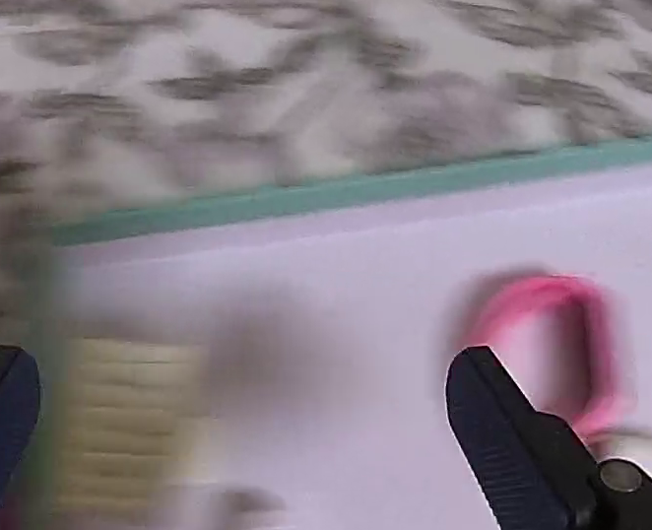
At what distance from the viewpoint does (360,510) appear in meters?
0.18

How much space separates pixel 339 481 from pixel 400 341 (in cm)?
5.1

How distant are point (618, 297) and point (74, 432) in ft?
0.61

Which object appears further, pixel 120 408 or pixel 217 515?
pixel 217 515

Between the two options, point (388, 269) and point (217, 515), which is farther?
point (388, 269)

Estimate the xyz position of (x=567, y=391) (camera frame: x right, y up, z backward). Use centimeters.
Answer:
(8.3, -4.5, -19.4)

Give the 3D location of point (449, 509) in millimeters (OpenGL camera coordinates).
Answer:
(41, -78, -181)

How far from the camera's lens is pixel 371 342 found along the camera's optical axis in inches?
8.01

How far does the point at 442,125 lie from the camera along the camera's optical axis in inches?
9.47

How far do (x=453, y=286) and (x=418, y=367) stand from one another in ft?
0.10

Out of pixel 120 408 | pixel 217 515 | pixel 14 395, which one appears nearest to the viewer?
pixel 14 395

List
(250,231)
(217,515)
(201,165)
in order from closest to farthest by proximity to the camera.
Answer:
(217,515), (250,231), (201,165)

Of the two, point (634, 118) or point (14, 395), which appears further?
point (634, 118)

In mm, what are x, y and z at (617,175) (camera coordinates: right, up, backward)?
(114, 31, -214)

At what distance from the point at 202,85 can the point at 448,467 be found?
183 millimetres

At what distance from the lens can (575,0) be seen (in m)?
0.27

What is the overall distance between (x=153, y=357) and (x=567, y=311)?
5.56 inches

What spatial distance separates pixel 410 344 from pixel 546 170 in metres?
0.08

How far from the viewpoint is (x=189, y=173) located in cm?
23.4

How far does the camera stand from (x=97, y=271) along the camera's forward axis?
21.4cm

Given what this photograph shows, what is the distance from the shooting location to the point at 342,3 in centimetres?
26.8

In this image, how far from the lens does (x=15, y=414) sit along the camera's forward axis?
0.306 ft

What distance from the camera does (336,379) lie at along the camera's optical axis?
0.20 m
